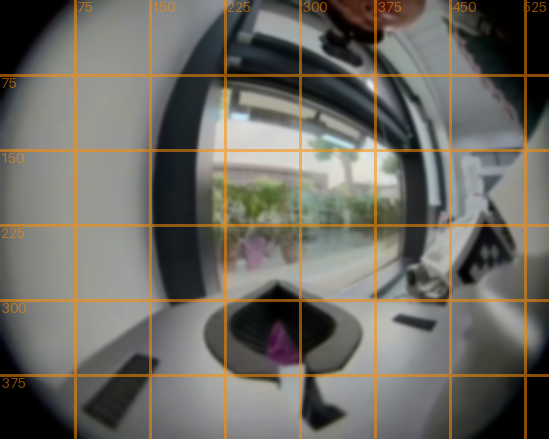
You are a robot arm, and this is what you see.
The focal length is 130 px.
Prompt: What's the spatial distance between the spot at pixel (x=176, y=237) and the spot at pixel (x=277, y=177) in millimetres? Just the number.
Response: 250

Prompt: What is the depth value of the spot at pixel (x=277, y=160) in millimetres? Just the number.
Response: 296

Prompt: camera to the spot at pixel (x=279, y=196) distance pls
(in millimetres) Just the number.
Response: 304

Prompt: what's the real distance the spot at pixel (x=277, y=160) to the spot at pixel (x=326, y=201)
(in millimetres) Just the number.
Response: 178

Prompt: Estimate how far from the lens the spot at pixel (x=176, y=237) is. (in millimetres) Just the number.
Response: 99

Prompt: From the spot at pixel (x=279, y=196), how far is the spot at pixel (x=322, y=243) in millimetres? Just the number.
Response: 178

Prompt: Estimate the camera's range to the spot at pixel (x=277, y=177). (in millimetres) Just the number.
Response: 299

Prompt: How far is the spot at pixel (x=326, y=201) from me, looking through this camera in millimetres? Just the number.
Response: 352

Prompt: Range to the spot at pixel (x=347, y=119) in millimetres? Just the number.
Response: 330

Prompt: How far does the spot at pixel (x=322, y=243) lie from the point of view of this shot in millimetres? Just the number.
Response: 352

